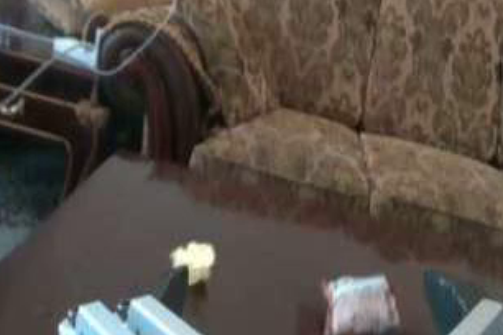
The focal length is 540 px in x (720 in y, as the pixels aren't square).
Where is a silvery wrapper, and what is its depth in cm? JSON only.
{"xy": [357, 307], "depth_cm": 73.2}
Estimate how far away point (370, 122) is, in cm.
208.8
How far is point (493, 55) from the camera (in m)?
2.112
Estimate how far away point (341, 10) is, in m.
2.113
